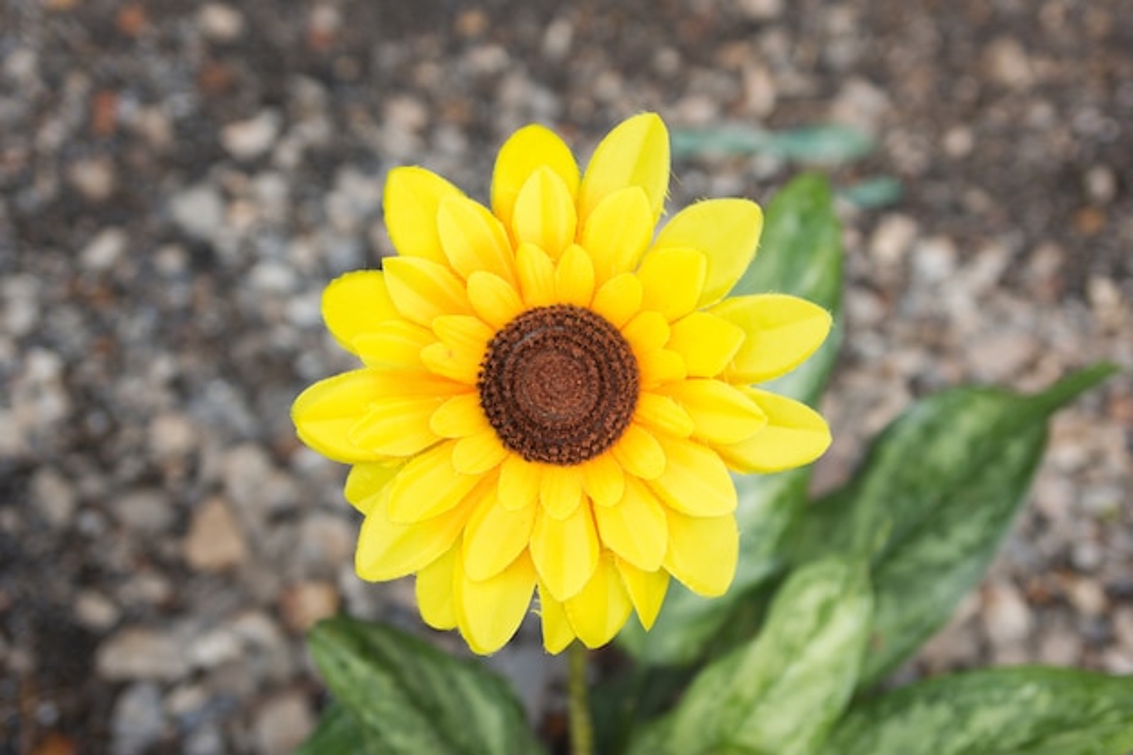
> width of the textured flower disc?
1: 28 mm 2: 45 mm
1
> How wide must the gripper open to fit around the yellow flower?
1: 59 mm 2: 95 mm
2
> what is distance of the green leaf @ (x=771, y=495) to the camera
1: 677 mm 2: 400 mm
2
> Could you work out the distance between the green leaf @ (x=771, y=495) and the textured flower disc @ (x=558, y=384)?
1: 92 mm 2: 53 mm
1
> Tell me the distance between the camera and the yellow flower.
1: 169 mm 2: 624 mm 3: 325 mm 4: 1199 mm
3
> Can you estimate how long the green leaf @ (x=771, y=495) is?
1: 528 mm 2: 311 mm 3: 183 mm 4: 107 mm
4
